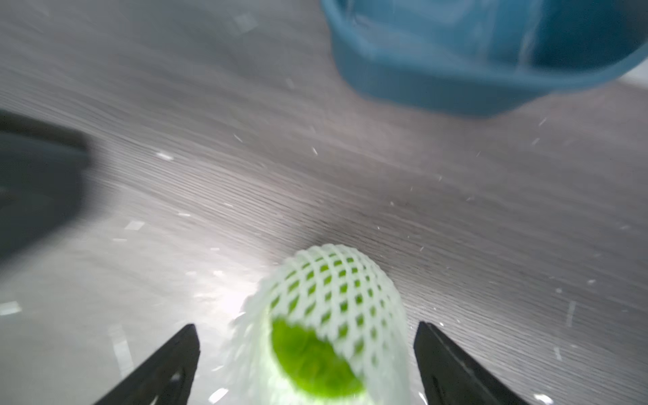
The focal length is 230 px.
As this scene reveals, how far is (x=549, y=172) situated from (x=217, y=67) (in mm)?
256

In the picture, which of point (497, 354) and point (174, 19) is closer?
point (497, 354)

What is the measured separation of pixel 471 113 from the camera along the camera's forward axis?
154 mm

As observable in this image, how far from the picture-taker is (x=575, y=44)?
143 mm

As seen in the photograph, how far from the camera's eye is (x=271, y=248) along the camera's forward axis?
172mm

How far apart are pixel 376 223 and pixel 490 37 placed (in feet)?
0.48

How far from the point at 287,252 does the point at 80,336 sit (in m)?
0.18

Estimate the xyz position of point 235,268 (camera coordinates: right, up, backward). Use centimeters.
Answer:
(-5.9, -4.6, -17.4)

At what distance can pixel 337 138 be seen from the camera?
0.17 m

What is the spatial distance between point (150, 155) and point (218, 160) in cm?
5.8

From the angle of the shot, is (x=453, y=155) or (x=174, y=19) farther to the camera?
(x=174, y=19)

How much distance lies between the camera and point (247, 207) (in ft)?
0.58

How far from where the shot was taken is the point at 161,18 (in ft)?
0.62

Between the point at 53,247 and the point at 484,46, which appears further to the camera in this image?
the point at 53,247

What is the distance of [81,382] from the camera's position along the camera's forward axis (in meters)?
0.18

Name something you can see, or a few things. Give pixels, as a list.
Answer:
- white foam net [336, 298]

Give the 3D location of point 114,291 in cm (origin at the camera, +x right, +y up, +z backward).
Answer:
(-15.8, -6.5, -18.2)

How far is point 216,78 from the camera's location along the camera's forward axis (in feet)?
0.60
